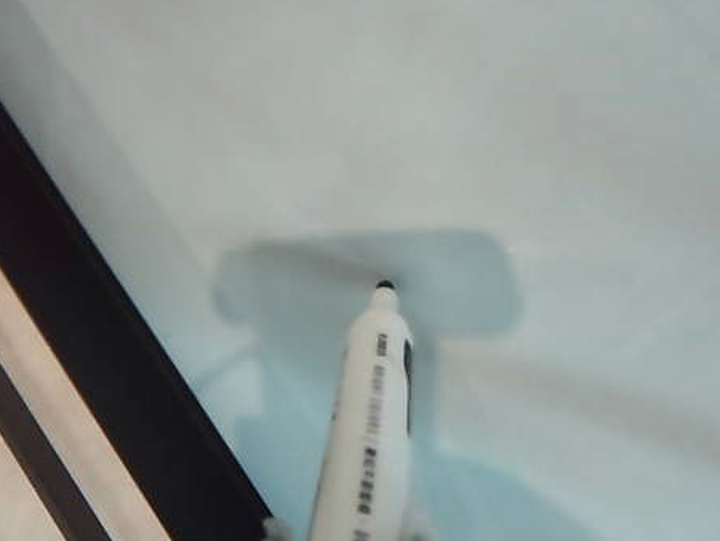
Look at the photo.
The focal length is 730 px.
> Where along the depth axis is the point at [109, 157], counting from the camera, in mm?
298mm.
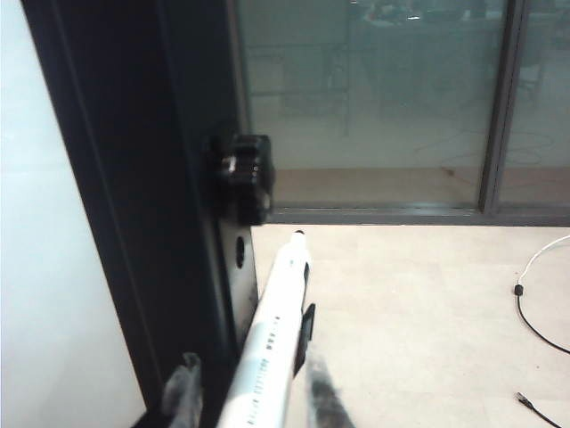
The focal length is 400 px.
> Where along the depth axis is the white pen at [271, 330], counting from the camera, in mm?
111mm.
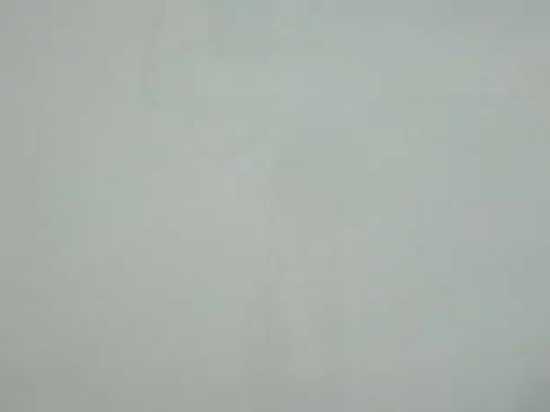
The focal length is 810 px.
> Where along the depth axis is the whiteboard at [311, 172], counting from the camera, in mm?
343mm.
